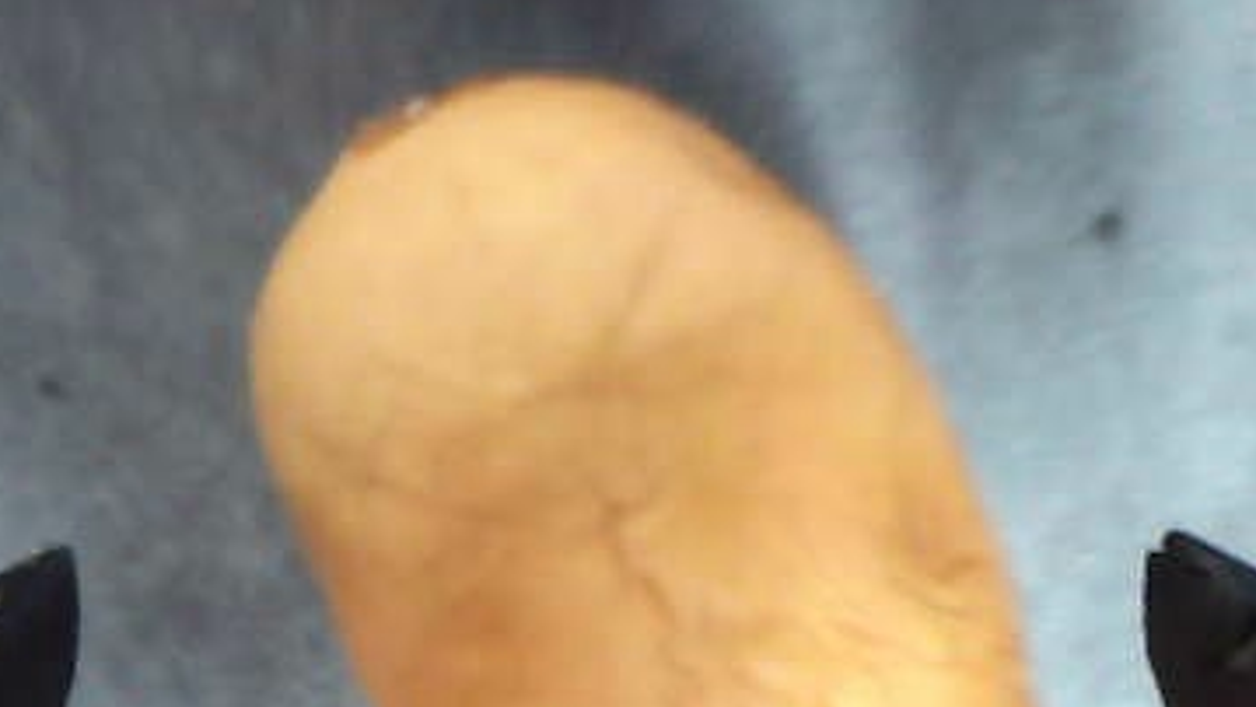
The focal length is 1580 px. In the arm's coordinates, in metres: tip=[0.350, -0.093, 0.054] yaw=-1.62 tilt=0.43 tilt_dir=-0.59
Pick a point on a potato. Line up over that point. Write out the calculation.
Potato: pixel (655, 568)
Going straight down, the gripper lands at: (616, 593)
Error right in the image ≈ 0.001 m
Error up in the image ≈ 0.004 m
Image right, in the arm's axes = (cos(yaw), sin(yaw)) = (cos(-1.62), sin(-1.62)) = (-0.049, -0.999)
Image up, in the arm's axes = (-sin(yaw), cos(yaw)) = (0.999, -0.049)
Move = error right * image right + error up * image up = 0.001 * (-0.049, -0.999) + 0.004 * (0.999, -0.049) = (0.004, -0.001) m
Goal = tip + move = (0.350, -0.093) + (0.004, -0.001) = (0.354, -0.094) m
Length of the move = sqrt(0.004^2 + (-0.001)^2) = 0.004 m
Lined up to begin with (within 0.02 m)? 0.004 < 0.02, so yes
